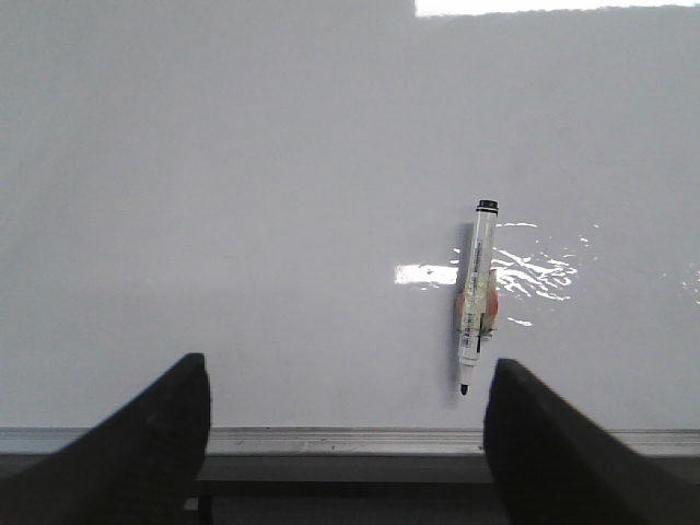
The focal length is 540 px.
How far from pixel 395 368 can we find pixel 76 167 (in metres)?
0.288

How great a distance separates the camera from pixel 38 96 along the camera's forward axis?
42.8 centimetres

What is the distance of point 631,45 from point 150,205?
392 mm

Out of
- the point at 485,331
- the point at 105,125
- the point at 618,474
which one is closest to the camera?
the point at 618,474

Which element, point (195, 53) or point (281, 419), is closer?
point (281, 419)

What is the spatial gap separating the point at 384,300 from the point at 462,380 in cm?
7.9

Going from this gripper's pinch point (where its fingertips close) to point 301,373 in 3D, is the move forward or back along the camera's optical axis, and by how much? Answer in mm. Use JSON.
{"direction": "forward", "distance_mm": 282}

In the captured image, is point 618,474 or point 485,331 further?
point 485,331

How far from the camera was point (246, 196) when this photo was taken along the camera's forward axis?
0.415 meters

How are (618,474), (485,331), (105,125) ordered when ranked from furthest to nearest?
(105,125) → (485,331) → (618,474)

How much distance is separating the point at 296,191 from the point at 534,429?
1.106 ft

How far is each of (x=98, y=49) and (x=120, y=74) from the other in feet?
0.092

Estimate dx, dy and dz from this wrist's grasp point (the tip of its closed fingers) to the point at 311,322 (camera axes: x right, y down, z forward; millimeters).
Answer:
(-29, 28, 287)

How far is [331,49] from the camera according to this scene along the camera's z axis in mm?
429

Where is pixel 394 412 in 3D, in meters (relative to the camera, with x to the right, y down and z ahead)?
(0.032, 0.126, 0.395)

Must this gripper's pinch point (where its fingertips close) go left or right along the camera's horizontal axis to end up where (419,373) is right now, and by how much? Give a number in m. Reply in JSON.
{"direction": "right", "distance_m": 0.051}

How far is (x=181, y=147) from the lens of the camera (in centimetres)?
42.1

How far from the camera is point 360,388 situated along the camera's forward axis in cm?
39.7

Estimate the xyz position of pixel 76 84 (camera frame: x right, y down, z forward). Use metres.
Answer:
(-0.216, -0.123, 0.428)

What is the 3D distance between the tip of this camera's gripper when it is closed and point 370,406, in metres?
0.294

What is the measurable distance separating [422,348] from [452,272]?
6.0 cm

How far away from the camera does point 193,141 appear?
0.421 m

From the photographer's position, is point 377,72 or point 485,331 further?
point 377,72

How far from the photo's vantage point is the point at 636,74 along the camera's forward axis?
0.419 m

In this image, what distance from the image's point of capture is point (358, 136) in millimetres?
419

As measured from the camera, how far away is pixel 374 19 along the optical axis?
0.432 m

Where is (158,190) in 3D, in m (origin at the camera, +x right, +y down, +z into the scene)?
(-0.148, -0.038, 0.417)
